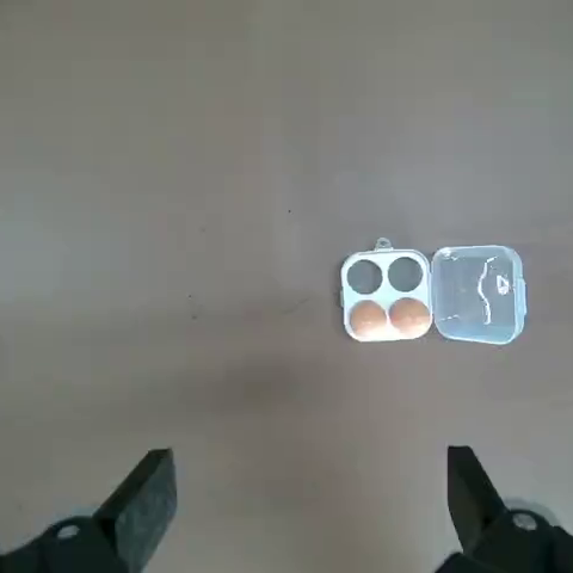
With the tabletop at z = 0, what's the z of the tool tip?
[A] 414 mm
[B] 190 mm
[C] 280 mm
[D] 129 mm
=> [A]
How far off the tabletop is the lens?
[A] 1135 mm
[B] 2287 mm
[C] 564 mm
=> [C]
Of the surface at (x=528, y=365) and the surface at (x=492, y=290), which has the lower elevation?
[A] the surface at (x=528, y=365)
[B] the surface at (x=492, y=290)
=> [A]
